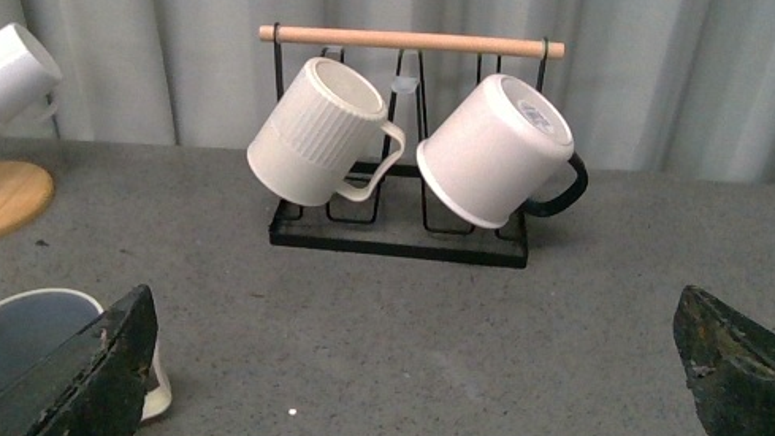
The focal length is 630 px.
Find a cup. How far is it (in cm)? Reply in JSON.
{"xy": [327, 119], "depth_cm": 47.3}
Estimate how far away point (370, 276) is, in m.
0.525
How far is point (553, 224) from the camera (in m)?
0.589
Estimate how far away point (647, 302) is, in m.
0.498
